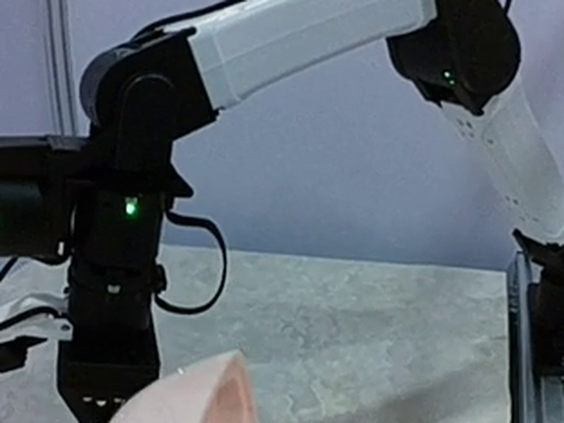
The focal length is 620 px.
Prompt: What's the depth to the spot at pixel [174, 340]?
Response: 66.9 cm

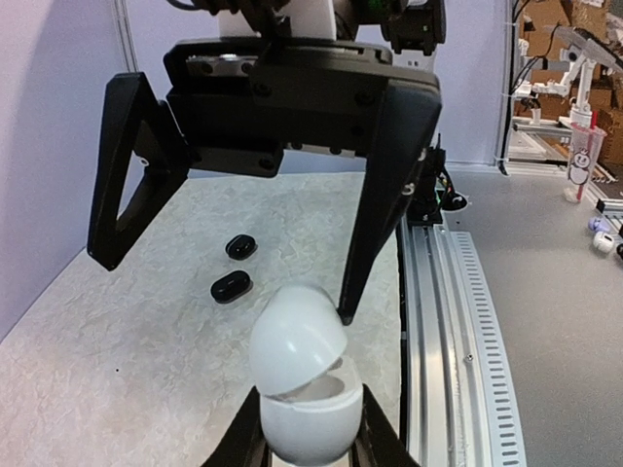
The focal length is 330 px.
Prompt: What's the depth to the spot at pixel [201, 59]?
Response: 12.5 cm

